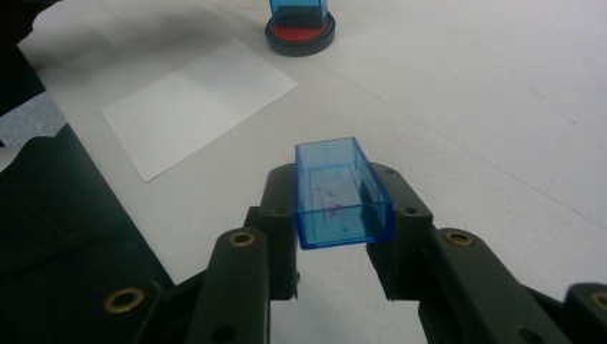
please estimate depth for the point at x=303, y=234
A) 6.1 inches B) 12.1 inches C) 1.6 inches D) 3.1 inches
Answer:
D
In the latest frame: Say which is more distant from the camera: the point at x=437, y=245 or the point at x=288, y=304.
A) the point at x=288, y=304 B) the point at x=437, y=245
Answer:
A
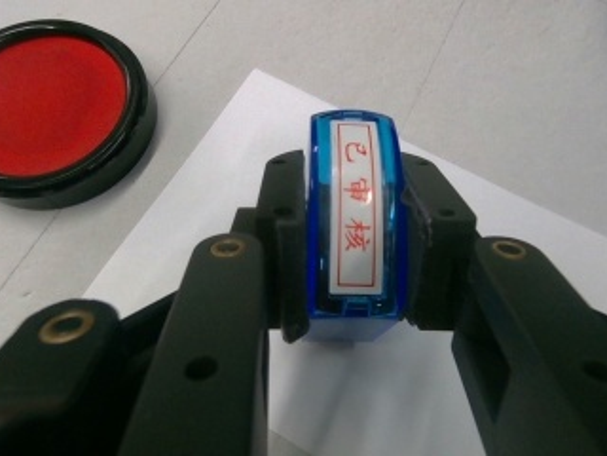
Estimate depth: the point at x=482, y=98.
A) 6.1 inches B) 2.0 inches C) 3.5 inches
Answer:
A
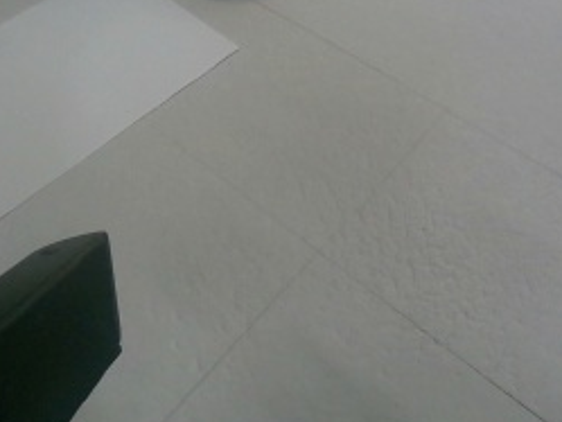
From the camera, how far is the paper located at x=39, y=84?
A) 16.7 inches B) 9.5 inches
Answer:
B
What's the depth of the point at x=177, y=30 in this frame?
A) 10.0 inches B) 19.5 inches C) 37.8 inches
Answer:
A
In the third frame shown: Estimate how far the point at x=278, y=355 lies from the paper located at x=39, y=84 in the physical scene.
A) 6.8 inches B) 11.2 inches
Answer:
A
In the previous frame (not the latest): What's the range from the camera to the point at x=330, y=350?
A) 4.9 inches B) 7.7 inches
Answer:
A
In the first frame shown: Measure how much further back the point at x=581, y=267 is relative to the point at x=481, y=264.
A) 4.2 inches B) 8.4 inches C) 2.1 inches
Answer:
A
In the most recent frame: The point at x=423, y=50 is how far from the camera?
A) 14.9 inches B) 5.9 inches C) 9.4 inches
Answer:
C
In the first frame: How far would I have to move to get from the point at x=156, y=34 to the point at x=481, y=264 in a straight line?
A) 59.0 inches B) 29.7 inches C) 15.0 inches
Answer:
C
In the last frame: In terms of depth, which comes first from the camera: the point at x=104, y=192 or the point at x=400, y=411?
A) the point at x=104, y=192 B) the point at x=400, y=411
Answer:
B
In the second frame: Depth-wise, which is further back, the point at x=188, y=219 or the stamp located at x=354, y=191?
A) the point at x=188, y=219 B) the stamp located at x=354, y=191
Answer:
A
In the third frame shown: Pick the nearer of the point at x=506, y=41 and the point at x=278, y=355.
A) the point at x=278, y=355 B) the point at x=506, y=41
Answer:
A
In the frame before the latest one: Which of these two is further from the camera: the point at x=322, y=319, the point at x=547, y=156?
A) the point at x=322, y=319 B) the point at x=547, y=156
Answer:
B
